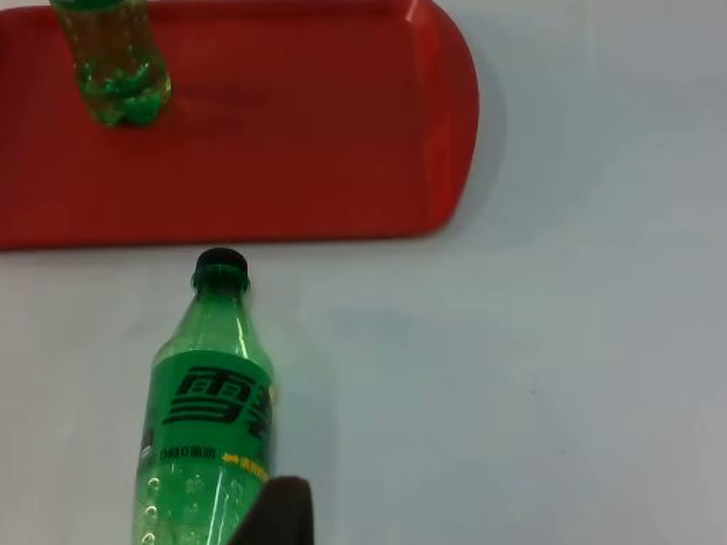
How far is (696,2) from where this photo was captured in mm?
700

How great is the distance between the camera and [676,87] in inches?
24.67

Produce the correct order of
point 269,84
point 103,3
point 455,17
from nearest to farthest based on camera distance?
1. point 103,3
2. point 269,84
3. point 455,17

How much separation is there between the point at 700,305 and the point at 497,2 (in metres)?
0.332

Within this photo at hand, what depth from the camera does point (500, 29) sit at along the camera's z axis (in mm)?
686

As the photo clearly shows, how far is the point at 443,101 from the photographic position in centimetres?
59.9

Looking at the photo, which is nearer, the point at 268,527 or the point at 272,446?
the point at 268,527

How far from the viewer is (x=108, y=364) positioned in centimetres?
47.7

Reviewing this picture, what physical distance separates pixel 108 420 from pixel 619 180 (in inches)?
13.64

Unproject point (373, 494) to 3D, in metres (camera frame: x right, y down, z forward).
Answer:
(0.005, 0.108, 0.419)

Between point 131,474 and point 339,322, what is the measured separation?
0.458 ft

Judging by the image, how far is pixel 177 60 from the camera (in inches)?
26.28

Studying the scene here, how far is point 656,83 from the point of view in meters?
0.631

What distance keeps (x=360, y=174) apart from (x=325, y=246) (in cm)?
6.7

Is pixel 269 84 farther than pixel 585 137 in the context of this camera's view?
Yes

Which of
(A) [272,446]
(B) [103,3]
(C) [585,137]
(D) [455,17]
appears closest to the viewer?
(A) [272,446]

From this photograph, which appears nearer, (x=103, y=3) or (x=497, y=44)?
(x=103, y=3)

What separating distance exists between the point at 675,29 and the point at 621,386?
0.344 metres

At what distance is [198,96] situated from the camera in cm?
63.6

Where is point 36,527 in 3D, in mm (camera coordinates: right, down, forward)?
(-157, 122, 414)

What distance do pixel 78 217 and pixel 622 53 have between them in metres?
0.408

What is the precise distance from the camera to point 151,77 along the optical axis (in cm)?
59.9

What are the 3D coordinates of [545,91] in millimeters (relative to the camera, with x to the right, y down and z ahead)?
(130, -129, 629)
